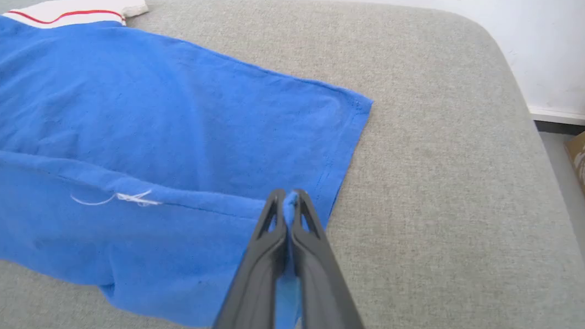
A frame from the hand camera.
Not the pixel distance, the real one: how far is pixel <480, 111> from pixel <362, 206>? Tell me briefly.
approx 17.5 cm
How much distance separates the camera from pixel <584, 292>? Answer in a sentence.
It's about 20.4 cm away.
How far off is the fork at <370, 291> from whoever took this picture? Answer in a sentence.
This image doesn't seem to have a fork in it.
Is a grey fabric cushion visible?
yes
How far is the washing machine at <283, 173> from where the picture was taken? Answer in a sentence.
The camera can't see the washing machine from here.
